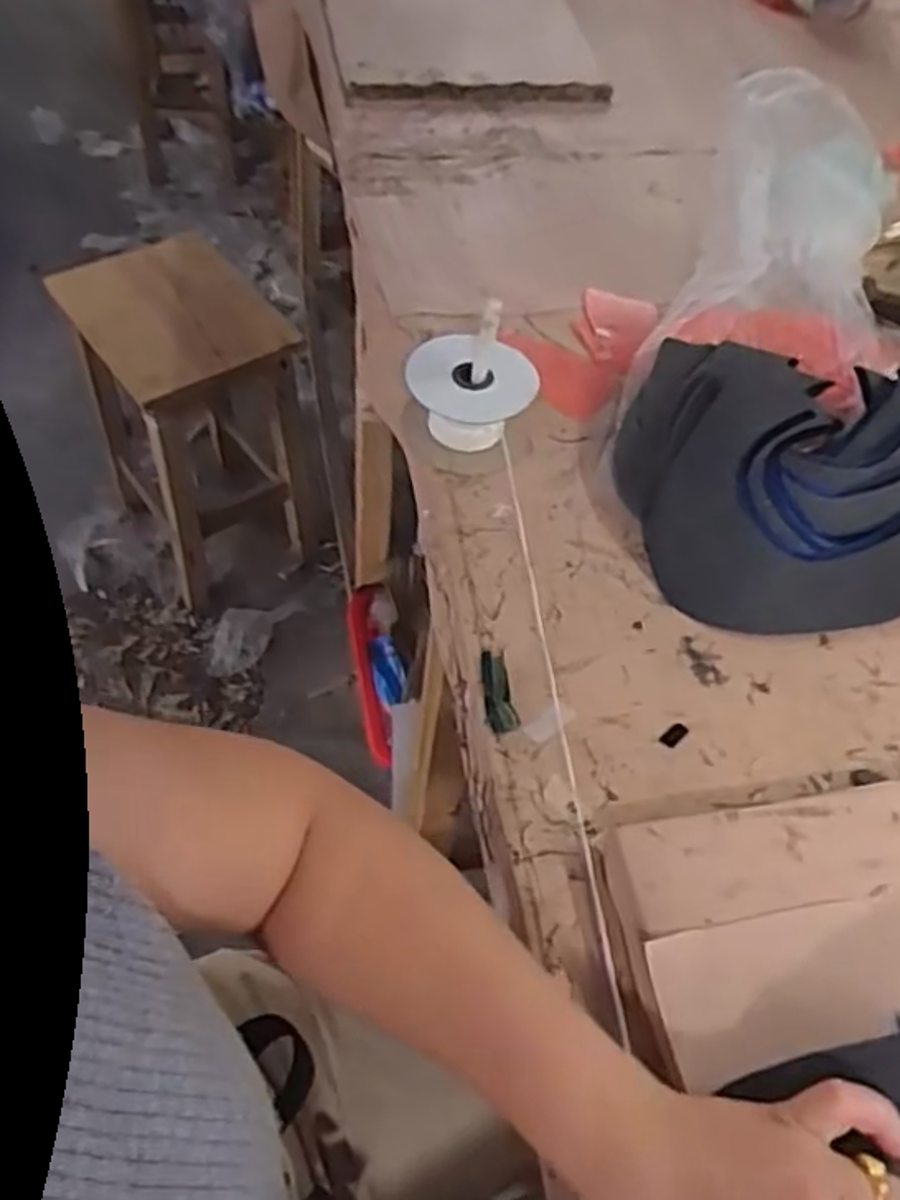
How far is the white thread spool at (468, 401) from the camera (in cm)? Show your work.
Edges: (404, 381), (539, 381)
Physical size ≈ 9.8 cm
Size in the image = 539 - 404 = 135 px
Focal length ≈ 920 px
Depth = focal length * physical size / size in the image = 920 * 9.8 / 135 = 66.8 cm
